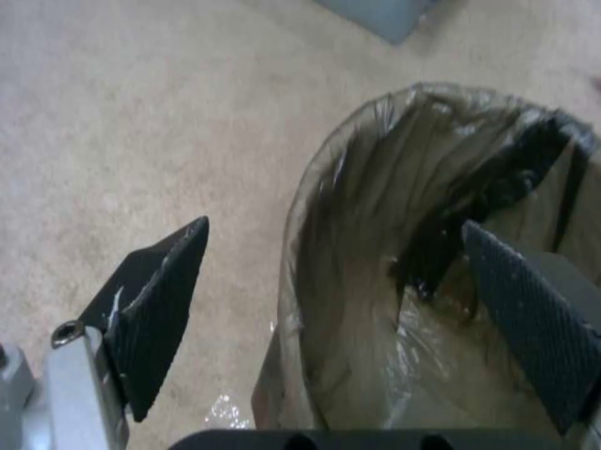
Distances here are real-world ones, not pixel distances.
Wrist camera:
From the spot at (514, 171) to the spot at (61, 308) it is 0.503 m.
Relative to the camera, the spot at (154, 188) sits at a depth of 0.466 m.
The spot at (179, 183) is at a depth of 0.473 m.
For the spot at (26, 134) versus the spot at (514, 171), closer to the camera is the spot at (514, 171).
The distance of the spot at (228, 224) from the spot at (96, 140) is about 0.253 m.
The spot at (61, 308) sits 0.383 m from the camera.
